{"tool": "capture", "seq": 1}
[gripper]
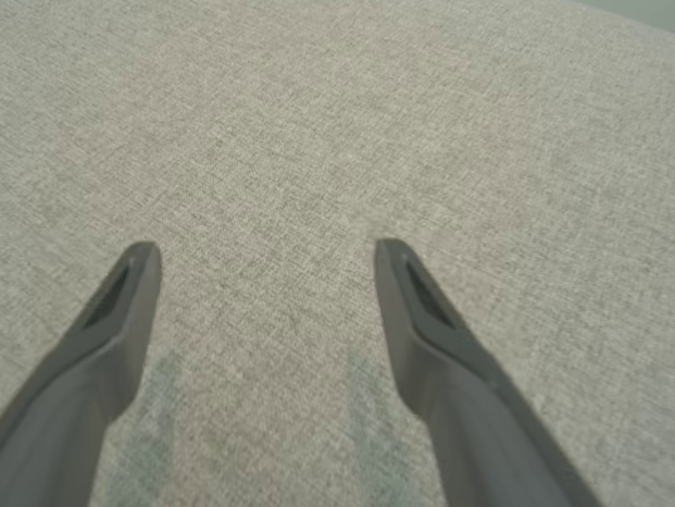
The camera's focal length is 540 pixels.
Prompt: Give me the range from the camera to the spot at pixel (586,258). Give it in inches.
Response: 6.6 inches.

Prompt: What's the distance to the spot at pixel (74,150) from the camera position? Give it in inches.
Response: It's roughly 6.7 inches from the lens.

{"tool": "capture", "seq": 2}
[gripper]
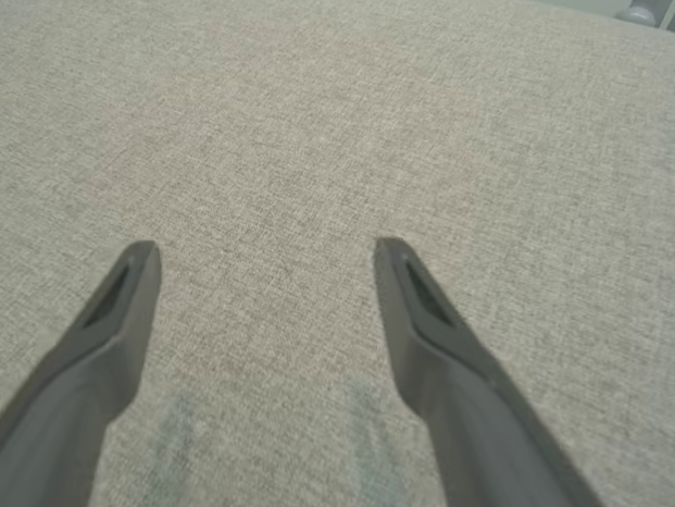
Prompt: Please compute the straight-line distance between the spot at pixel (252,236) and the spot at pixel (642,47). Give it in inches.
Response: About 8.8 inches, straight-line.

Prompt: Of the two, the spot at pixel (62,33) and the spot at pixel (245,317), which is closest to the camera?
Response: The nearer one is the spot at pixel (245,317).

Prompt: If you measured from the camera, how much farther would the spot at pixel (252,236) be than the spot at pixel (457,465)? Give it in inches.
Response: That's about 4.0 inches.

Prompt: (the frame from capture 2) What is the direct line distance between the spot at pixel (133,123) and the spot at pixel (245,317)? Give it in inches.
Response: Roughly 4.2 inches in a straight line.

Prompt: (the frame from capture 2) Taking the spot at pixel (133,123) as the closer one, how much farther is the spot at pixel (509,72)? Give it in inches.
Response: Depth difference is 1.5 inches.

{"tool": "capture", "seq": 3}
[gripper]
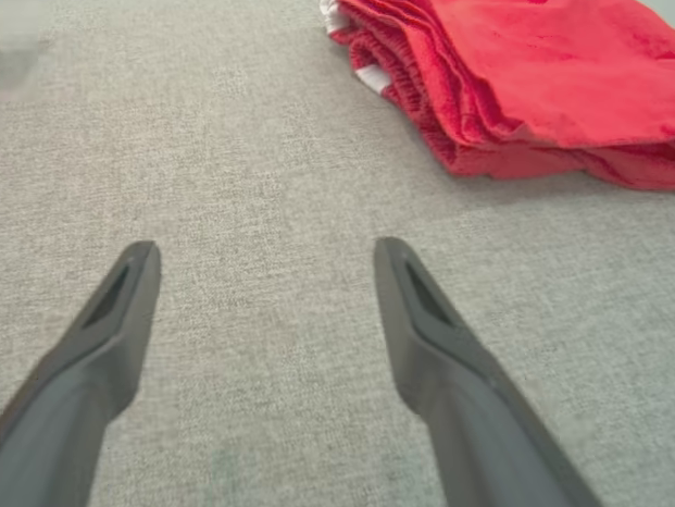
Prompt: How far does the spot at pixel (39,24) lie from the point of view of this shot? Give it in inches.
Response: 12.1 inches, roughly.

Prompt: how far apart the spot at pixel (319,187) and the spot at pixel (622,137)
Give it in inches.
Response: The distance is about 4.3 inches.

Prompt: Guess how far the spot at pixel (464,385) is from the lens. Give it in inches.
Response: 3.1 inches from the camera.

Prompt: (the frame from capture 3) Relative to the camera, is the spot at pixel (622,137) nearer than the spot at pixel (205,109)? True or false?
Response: True.

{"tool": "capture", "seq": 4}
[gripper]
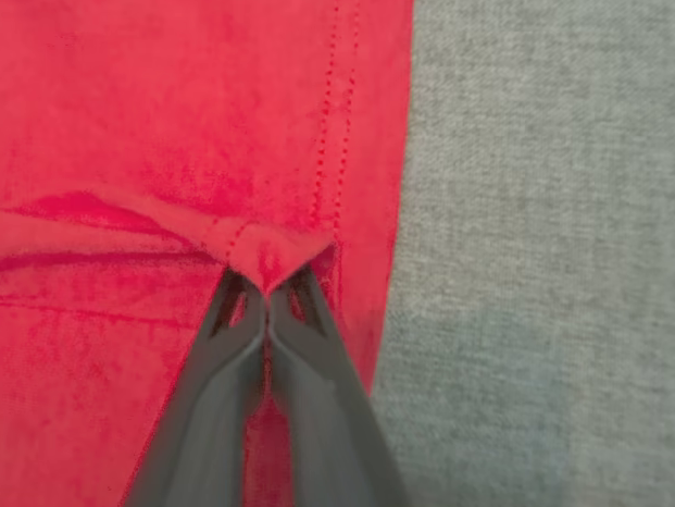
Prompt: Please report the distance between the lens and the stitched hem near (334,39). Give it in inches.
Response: I'd say 4.8 inches.

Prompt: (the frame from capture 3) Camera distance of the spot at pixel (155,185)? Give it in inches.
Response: Estimated at 8.3 inches.

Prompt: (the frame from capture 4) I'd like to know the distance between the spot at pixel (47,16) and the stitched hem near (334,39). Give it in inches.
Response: roughly 2.9 inches

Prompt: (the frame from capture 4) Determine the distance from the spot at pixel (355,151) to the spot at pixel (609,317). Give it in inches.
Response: Somewhere around 2.3 inches.

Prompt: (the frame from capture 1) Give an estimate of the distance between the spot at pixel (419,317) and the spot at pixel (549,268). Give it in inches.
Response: Around 3.4 inches.

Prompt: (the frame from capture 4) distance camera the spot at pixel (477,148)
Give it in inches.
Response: Somewhere near 4.6 inches.

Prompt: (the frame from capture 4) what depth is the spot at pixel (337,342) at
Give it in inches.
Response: 3.2 inches, roughly.

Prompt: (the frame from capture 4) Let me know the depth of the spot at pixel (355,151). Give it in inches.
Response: The spot at pixel (355,151) sits about 4.6 inches away.

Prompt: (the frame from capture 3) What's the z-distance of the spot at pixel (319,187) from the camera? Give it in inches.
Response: Estimated at 8.6 inches.

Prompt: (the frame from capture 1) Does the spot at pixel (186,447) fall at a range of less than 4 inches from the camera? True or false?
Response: False.

